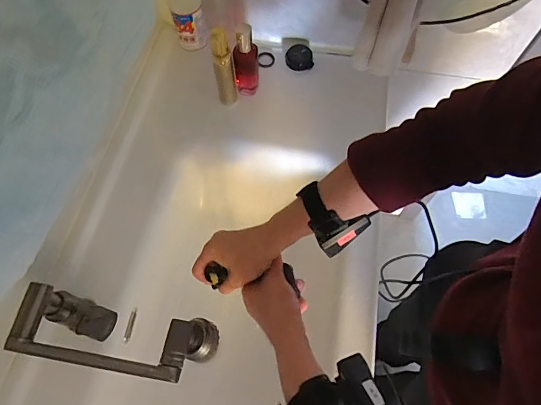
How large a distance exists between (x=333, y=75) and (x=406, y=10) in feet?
0.854

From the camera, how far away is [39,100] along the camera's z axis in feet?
0.999

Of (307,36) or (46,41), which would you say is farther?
(307,36)

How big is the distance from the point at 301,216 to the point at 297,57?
18.14 inches

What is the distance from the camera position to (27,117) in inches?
11.77

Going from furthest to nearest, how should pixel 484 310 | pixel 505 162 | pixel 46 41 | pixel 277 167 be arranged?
pixel 277 167 → pixel 484 310 → pixel 505 162 → pixel 46 41

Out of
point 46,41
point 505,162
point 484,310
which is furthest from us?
point 484,310

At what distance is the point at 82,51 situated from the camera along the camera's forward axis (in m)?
0.326

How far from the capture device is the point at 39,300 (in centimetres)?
47.0

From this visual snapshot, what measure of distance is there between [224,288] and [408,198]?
246 mm

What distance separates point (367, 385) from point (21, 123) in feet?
1.262

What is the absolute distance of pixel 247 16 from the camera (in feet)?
2.517

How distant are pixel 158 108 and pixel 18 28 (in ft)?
1.802

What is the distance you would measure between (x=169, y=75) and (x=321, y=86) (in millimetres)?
318

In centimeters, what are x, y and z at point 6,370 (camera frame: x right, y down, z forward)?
(-36.0, 22.8, 55.5)

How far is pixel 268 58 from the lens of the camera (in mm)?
805

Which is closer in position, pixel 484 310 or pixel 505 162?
pixel 505 162

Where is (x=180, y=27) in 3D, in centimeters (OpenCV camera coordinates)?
(-17.4, -33.9, 73.6)

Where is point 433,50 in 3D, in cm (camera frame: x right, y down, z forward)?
(32.0, -30.0, 75.5)

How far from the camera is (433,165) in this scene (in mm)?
378

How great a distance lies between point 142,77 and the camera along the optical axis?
0.782 meters

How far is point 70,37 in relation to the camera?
0.310m

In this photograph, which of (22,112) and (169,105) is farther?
(169,105)
